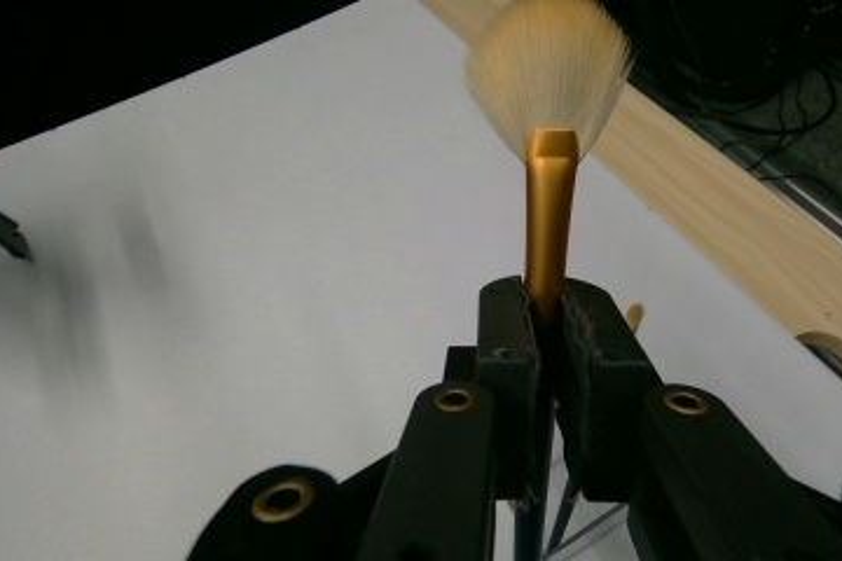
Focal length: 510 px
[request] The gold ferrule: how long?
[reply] Approx. 3.6 cm
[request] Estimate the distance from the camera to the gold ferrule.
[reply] Approx. 8.6 cm
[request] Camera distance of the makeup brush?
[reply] Approx. 8.7 cm
